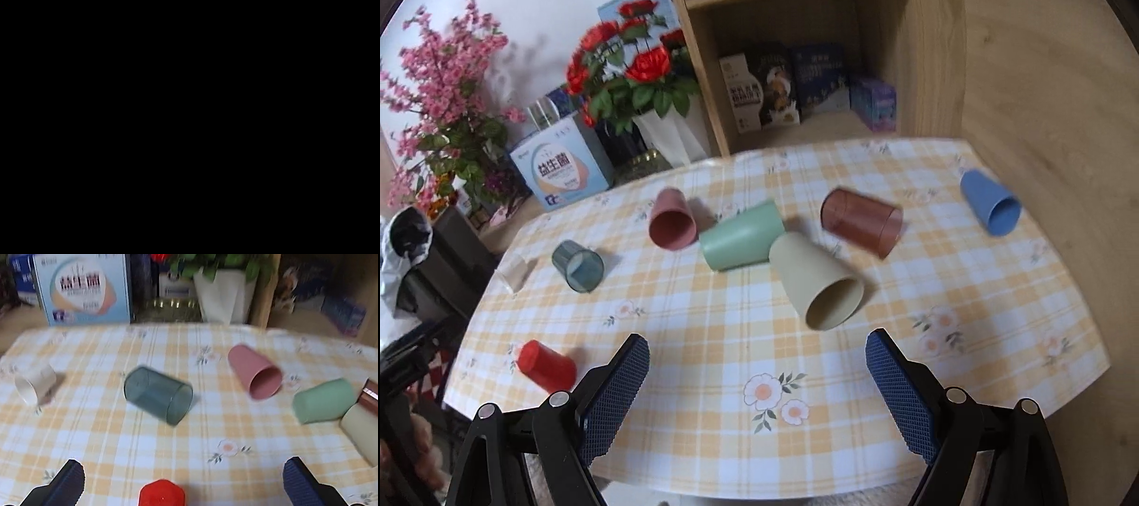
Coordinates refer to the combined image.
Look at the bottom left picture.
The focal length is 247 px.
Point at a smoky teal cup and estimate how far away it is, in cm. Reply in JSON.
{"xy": [158, 395], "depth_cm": 35.2}
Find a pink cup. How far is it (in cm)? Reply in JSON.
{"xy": [254, 372], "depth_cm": 39.4}
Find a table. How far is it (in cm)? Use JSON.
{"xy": [120, 443], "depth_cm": 35.6}
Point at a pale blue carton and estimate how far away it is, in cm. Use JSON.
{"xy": [86, 283], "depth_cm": 60.0}
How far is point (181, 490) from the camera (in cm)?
23.9
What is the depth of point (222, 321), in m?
0.619
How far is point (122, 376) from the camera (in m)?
0.468
